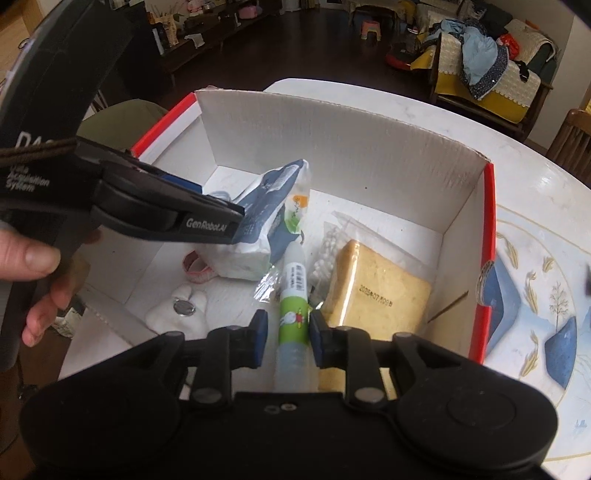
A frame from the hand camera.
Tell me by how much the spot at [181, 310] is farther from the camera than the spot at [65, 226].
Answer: 11.6 cm.
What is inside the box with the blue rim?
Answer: The box's rim is red, not blue, and it holds a white-and-blue packet, a tube with a green label and a tan package, among other things.
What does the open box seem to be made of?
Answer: It seems to be made of cardboard.
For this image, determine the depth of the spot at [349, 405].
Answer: 5.5 cm.
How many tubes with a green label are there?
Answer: Just one.
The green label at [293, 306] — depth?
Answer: 14.2 cm.
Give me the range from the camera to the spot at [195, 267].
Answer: 22.8 cm.
